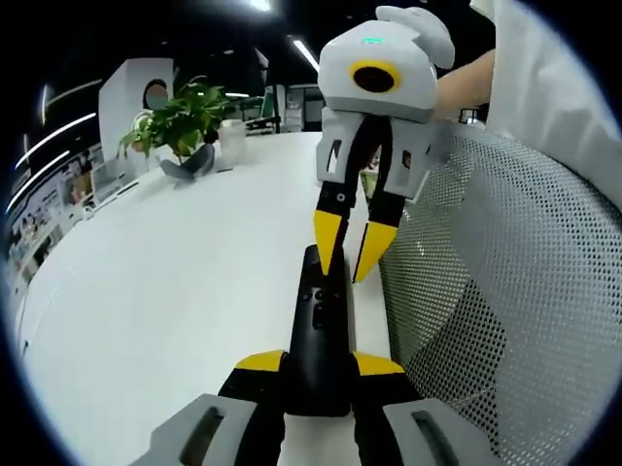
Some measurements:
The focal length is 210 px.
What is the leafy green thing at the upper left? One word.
Plant
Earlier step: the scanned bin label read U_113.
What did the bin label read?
It read U_113.
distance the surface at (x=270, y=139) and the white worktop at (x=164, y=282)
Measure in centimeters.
108.0 cm
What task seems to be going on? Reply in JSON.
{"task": "gripping a long black object with two yellow-tipped grippers"}
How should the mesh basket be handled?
Hold it by its rim and avoid snagging the gripper tips in the mesh.
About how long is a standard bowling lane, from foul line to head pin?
It is about 18.3 metres (60 feet) long.
